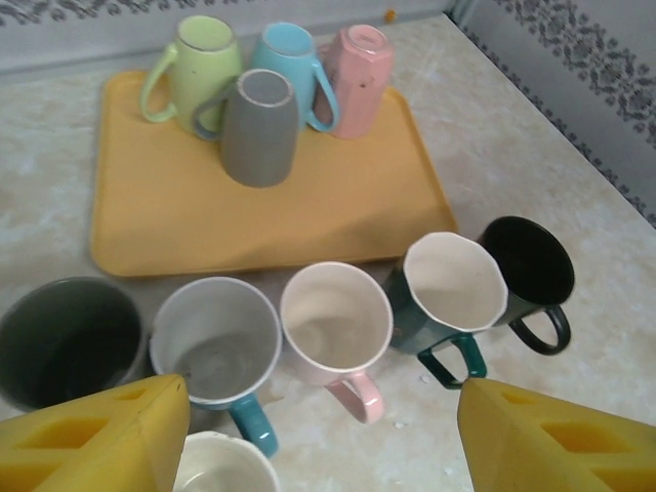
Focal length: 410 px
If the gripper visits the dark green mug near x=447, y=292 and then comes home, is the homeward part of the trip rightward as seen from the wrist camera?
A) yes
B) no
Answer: B
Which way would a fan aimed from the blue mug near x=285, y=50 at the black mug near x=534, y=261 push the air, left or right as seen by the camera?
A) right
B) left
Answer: A
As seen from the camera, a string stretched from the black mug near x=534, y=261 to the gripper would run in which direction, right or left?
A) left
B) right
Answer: A
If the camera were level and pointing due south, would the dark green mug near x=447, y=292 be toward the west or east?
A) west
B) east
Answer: A
